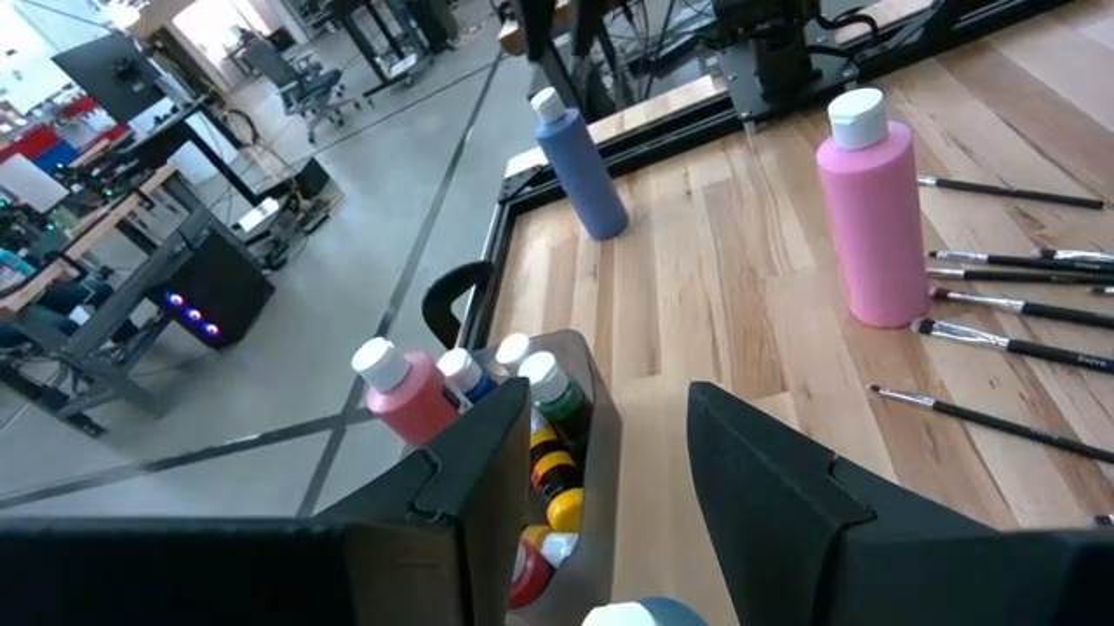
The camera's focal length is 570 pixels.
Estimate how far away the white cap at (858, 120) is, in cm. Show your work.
Real span: about 3.1 cm
Opposite edges: (853, 91), (863, 146)
Span in pixels = sqrt((863 - 853)^2 + (146 - 91)^2) = 56 px
Depth = focal length * real span / span in pixels = 570 * 3.1 / 56 = 31.6 cm
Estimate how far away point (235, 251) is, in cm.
325.7
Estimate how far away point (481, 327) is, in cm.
59.9
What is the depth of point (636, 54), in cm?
258.6
